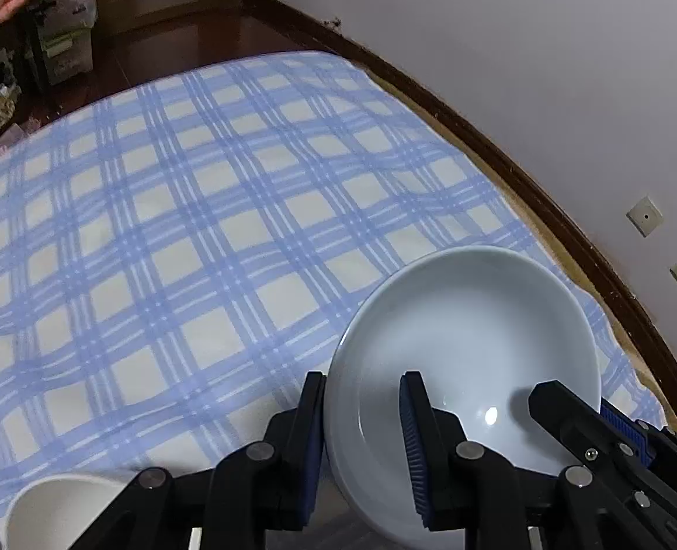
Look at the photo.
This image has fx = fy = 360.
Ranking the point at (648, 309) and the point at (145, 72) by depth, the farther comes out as the point at (145, 72).
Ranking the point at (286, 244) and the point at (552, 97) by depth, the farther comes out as the point at (552, 97).
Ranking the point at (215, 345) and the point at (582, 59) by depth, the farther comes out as the point at (582, 59).
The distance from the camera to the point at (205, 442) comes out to 6.5 in.
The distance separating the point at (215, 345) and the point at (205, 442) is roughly 2.2 in.
